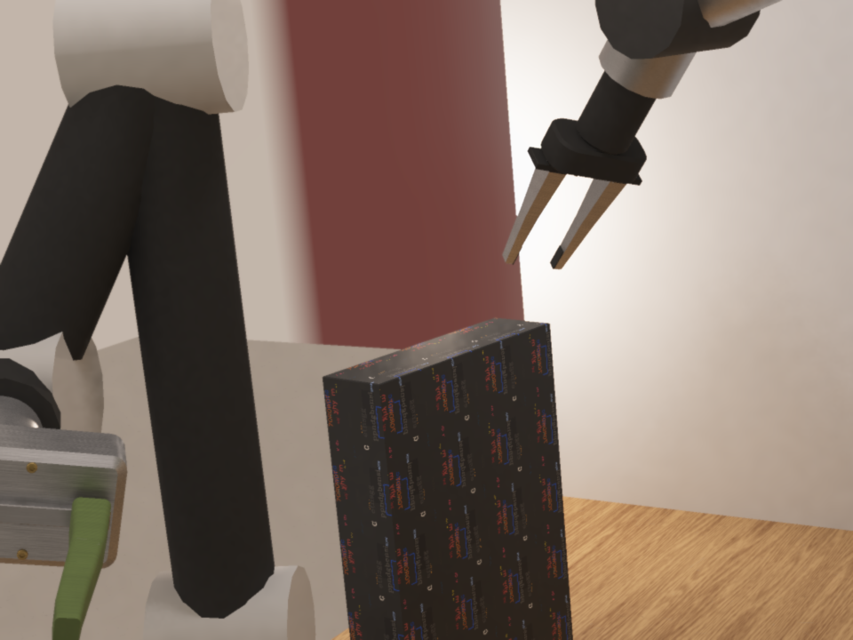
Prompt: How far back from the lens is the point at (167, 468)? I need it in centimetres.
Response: 87.6cm

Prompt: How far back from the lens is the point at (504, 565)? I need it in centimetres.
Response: 113.4cm

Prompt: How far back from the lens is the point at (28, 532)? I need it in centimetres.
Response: 69.1cm

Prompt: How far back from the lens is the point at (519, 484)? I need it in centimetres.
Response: 114.0cm

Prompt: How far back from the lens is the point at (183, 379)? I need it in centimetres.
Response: 85.5cm

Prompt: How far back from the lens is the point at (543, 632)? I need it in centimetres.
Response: 117.8cm

